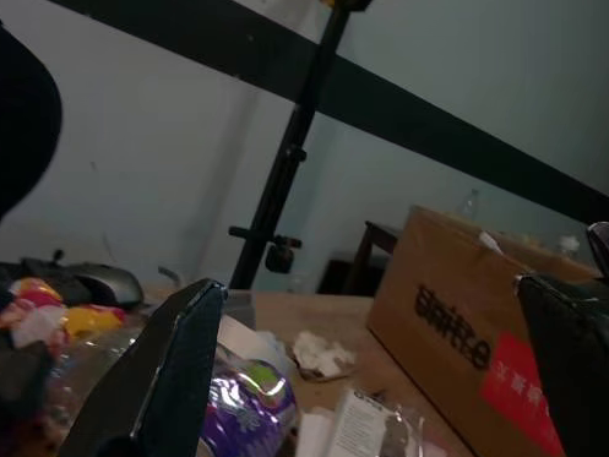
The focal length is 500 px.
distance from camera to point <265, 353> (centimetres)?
36.6
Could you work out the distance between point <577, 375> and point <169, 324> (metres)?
0.069
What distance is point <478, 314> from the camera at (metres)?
0.468
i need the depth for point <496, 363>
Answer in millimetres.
440
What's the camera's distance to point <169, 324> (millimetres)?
86
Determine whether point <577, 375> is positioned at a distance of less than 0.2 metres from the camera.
yes
